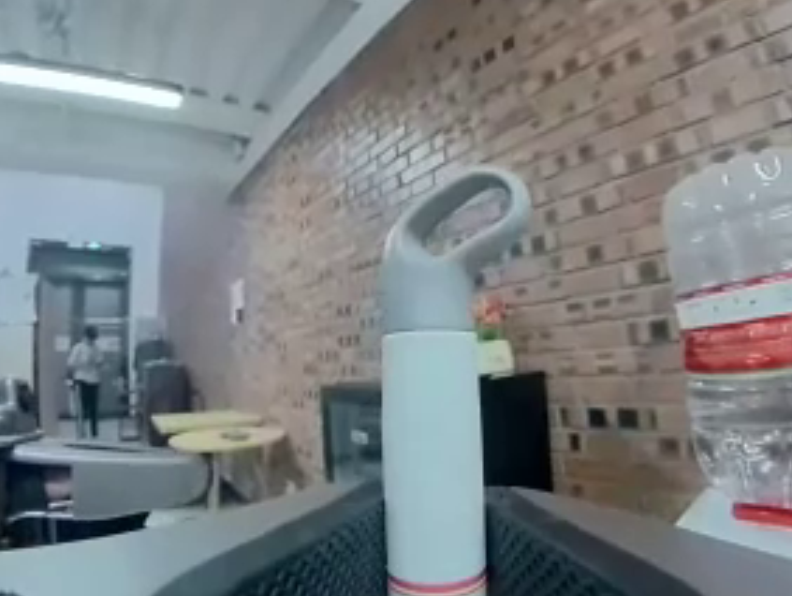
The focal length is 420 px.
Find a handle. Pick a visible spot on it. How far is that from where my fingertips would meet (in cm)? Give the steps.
Where the fingertips would meet: pixel (416, 458), depth: about 10.7 cm
Handle: pixel (428, 293), depth: about 8.6 cm
Ahead = object depth - fingertip depth = 8.6 - 10.7 = -2.1 cm
Right of the fingertips: about 0.4 cm
Down from the fingertips: about -4.6 cm
Distance = sqrt(ahead^2 + right^2 + down^2) = sqrt((-2.1)^2 + 0.4^2 + (-4.6)^2) = 5.1 cm
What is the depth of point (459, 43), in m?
1.39
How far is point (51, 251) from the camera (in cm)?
454.5
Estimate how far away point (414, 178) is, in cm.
150.8
